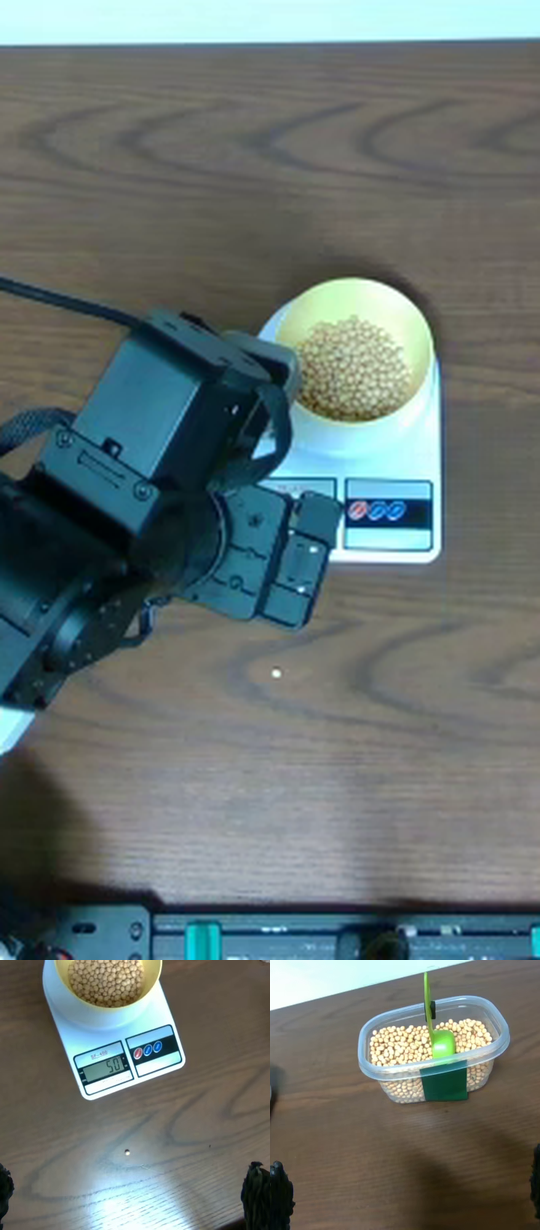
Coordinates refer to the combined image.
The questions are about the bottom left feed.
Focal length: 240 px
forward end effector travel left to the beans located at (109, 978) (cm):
26.0
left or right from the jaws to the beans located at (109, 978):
left
